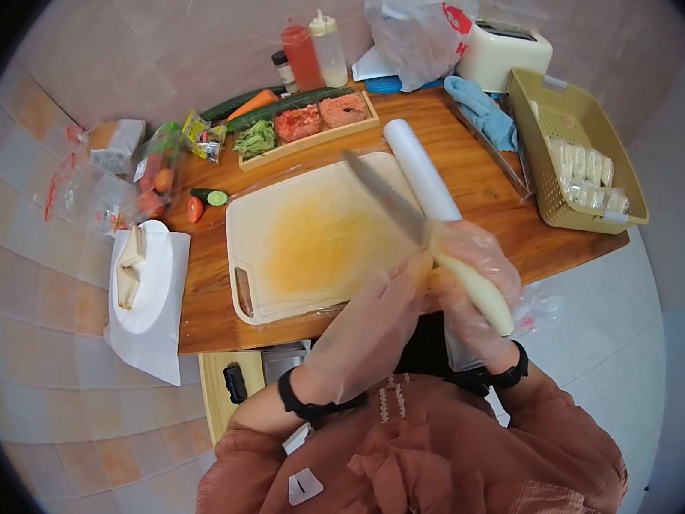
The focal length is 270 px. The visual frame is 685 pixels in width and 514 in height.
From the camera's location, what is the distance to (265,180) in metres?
0.484

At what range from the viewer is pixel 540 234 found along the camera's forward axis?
0.352m

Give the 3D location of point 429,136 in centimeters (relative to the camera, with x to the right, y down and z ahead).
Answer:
(16.2, -23.0, 44.6)

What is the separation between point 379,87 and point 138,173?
1.929 ft

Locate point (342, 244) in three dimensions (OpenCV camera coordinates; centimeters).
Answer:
(0.1, -2.0, 40.3)

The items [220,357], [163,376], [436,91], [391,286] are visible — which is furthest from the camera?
[220,357]

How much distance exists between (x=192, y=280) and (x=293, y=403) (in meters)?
0.327

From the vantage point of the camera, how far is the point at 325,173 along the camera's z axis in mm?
436

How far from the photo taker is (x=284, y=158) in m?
0.477

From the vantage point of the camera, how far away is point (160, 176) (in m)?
0.482

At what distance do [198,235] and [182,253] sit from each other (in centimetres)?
5.1

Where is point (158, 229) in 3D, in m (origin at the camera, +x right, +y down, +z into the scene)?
(-0.406, -0.062, 0.477)

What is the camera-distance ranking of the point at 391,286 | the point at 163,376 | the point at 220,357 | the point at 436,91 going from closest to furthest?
the point at 391,286 → the point at 163,376 → the point at 436,91 → the point at 220,357

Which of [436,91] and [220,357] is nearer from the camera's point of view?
[436,91]

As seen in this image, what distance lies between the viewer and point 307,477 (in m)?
0.183

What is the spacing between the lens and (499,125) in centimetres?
38.7

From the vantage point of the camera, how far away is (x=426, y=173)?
0.376 meters

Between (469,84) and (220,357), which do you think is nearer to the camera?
(469,84)

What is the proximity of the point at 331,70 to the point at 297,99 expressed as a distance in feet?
0.353

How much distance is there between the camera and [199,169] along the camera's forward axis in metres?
0.552

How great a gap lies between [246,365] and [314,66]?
77.2 centimetres

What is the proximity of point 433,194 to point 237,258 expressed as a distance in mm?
337
